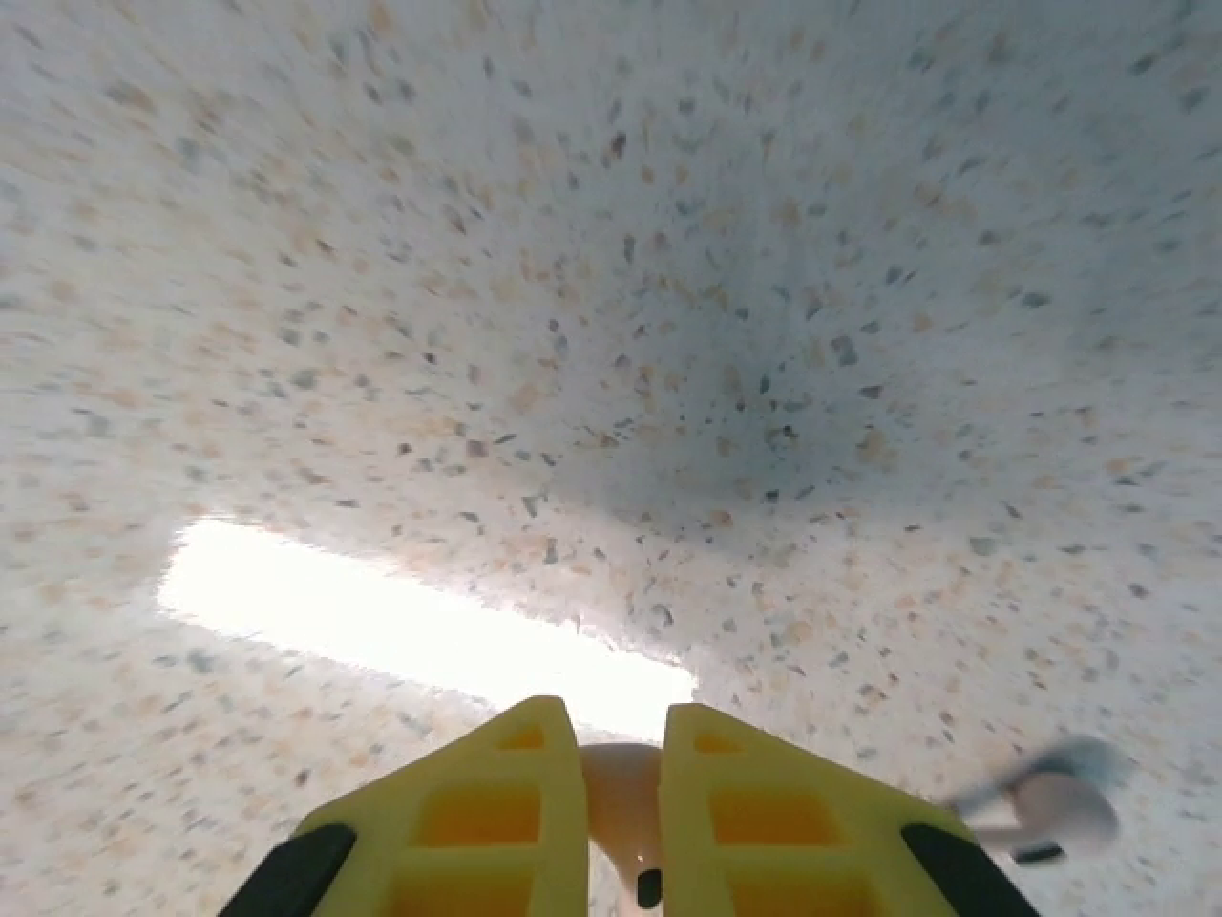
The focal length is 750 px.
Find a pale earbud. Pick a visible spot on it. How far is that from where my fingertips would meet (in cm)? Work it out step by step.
Where the fingertips would meet: at (624, 743), depth ≈ 9.3 cm
Pale earbud: at (1066, 820), depth ≈ 12.4 cm
Forward = object depth - fingertip depth = 12.4 - 9.3 = 3.1 cm
Right of the fingertips ≈ 7.4 cm
Down from the fingertips ≈ 2.5 cm
Distance = √(forward² + right² + down²) = √(3.1² + 7.4² + 2.5²) = 8.4 cm
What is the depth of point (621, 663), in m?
0.130
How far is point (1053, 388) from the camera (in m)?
0.113
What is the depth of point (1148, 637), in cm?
12.4
